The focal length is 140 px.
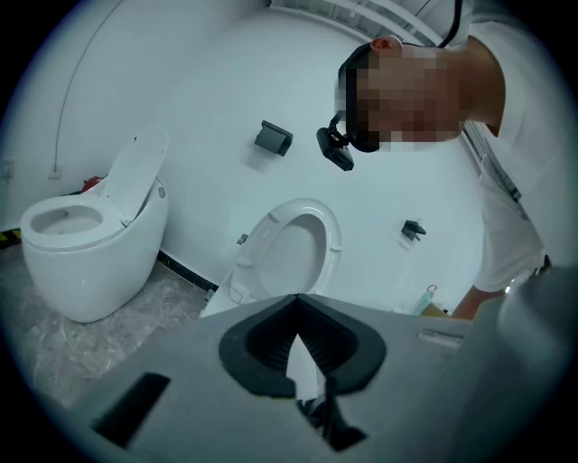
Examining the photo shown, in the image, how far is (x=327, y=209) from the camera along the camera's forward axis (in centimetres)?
51.4

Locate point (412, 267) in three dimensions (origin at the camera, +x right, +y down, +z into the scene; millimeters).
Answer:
(1037, 335, 932)

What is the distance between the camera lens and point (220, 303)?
38.7 centimetres

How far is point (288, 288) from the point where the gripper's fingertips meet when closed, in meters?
0.40

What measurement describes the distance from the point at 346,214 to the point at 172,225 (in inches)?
45.05

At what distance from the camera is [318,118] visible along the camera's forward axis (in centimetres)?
70.1

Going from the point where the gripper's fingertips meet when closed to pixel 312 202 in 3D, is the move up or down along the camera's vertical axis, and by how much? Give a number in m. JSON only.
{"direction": "up", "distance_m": 0.152}

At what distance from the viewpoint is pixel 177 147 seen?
66.3 cm

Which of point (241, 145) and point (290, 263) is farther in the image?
point (241, 145)

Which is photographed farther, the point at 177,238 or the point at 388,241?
the point at 388,241

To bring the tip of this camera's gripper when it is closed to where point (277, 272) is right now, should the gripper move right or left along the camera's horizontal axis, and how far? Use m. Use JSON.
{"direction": "left", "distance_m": 0.061}

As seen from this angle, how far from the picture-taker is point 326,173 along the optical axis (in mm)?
765

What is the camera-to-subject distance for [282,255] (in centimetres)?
49.2

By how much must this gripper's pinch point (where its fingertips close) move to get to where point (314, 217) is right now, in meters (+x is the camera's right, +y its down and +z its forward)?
(0.075, -0.094, 0.385)

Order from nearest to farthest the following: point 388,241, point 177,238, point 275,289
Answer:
point 275,289 → point 177,238 → point 388,241

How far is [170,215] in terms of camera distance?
736mm

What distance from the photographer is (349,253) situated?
0.86m

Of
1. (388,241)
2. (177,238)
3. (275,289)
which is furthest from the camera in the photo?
(388,241)

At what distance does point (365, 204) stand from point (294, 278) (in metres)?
0.65

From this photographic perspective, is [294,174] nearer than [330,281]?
No

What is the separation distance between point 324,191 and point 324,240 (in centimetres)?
39.7

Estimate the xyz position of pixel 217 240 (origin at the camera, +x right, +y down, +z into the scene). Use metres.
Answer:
(-0.469, 0.078, 0.789)

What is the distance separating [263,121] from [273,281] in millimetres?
774

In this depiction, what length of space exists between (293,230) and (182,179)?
0.80m

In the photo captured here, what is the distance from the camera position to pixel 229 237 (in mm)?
791

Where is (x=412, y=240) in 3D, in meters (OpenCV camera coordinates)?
(0.946, 0.092, 0.871)

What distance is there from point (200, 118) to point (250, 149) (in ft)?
1.46
